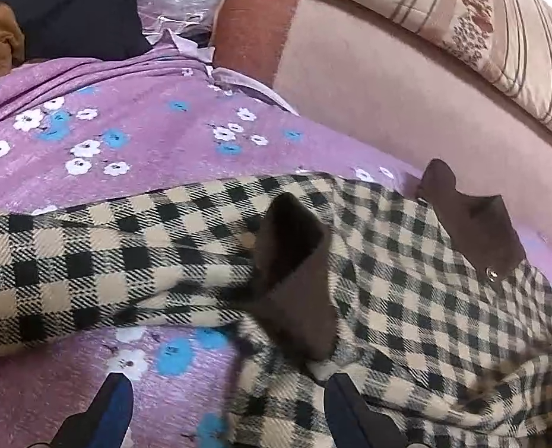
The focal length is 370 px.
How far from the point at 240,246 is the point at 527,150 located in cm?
54.4

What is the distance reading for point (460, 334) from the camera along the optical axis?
27.0 centimetres

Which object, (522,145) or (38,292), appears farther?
(522,145)

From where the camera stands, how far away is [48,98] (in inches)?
11.63

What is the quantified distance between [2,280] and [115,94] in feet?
0.873

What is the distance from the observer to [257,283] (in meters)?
0.204

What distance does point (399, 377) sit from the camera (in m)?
0.190

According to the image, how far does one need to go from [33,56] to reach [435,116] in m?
0.539

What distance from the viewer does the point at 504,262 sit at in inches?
14.61

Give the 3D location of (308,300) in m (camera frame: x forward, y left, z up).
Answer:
(0.190, -0.017, -0.040)

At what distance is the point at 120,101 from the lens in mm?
343

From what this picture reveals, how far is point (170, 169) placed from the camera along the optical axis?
11.73 inches

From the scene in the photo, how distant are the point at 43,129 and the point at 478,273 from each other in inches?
17.26

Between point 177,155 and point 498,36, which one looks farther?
point 498,36

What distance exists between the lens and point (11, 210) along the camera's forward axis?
8.10 inches

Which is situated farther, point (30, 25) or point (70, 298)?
point (30, 25)

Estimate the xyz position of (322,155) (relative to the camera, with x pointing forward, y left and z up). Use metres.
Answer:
(0.410, -0.053, 0.078)

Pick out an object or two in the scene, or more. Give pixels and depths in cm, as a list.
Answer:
- checked coat (429,304): 27.9 cm
- dark brown collar (470,227): 38.6 cm
- purple floral bedsheet (114,150): 29.1 cm
